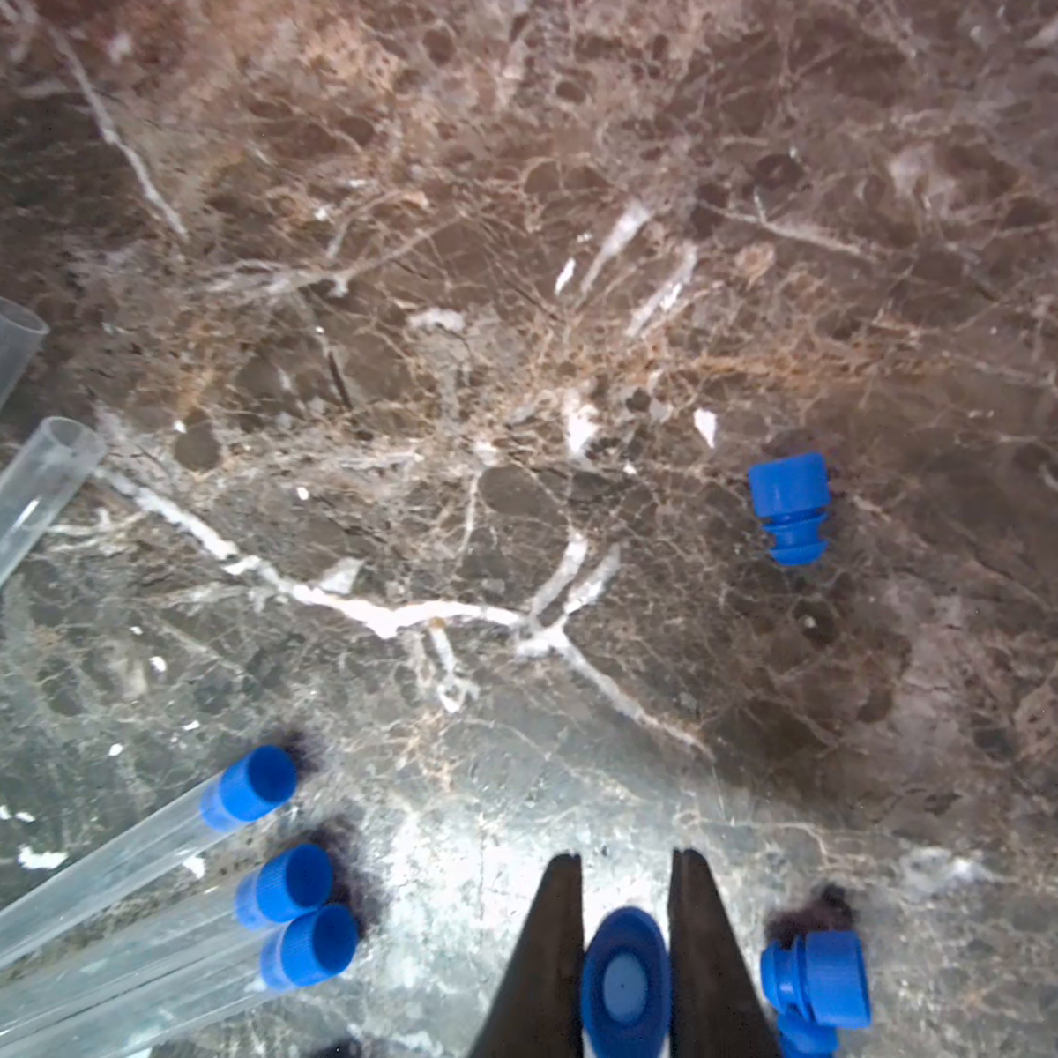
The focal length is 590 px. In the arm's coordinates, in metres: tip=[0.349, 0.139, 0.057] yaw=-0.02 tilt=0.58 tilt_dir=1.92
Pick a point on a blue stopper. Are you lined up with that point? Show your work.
Blue stopper: at (626, 980)
Going straight down, the gripper lands at: (619, 882)
Error right in the image ~ 0.005 m
Error up in the image ~ -0.002 m
Image right, in the arm's axes = (cos(yaw), sin(yaw)) = (cos(-0.02), sin(-0.02)) = (1.000, -0.020)
Image up, in the arm's axes = (-sin(yaw), cos(yaw)) = (0.020, 1.000)
Move = error right * image right + error up * image up = 0.005 * (1.000, -0.020) + (-0.002) * (0.020, 1.000) = (0.005, -0.002) m
Target = tip + move = (0.349, 0.139) + (0.005, -0.002) = (0.354, 0.137) m
Distance to move = sqrt(0.005**2 + (-0.002)**2) = 0.005 m
Lined up (within 0.02 m)? 0.005 < 0.02, so yes
